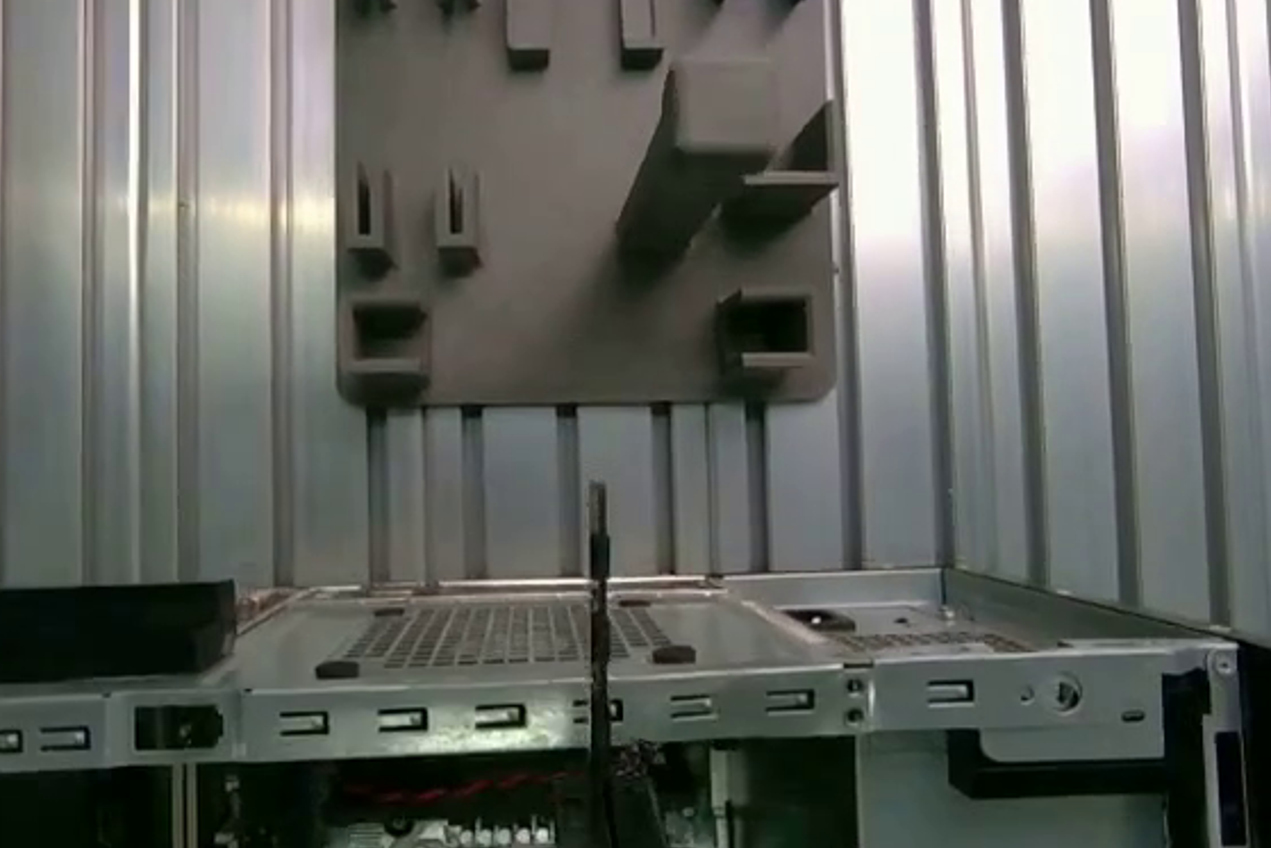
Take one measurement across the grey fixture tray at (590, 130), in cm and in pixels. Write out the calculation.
Actual size ≈ 19.9 cm
Opposite edges: (339, 141), (837, 135)
Apparent size = √((837 - 339)² + (141 - 135)²) = 498 px
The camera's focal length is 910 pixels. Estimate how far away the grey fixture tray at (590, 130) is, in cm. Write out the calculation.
Distance = focal length × actual size / apparent size = 910 × 19.9 / 498 = 36.4 cm
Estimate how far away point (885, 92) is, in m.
0.384
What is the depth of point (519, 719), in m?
0.204
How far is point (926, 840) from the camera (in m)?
0.220
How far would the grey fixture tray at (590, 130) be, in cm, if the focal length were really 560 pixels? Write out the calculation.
Distance = focal length × actual size / apparent size = 560 × 19.9 / 498 = 22.4 cm
